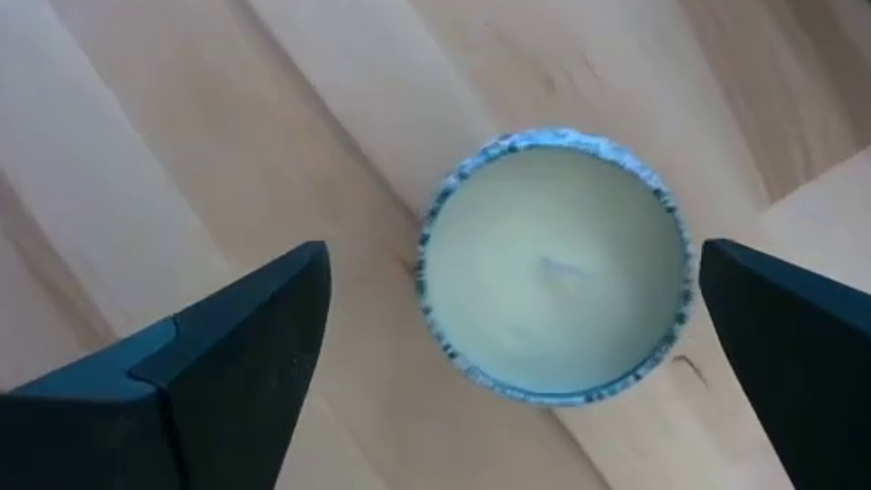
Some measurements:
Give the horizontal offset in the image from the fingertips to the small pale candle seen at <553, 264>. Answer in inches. 0.3 inches right
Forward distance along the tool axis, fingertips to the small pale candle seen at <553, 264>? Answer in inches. 0.6 inches
